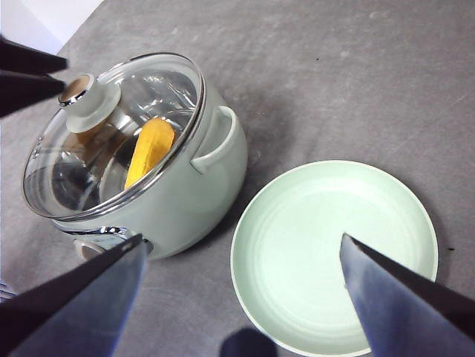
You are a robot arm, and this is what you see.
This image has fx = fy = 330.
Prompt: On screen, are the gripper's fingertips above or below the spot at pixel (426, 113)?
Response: below

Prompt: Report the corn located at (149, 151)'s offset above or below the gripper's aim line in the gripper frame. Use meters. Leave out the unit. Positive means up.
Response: -0.052

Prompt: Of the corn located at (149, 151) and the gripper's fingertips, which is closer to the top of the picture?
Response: the corn located at (149, 151)

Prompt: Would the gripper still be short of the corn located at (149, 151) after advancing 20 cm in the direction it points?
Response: yep

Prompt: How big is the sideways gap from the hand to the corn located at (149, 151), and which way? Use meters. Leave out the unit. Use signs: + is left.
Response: +0.120

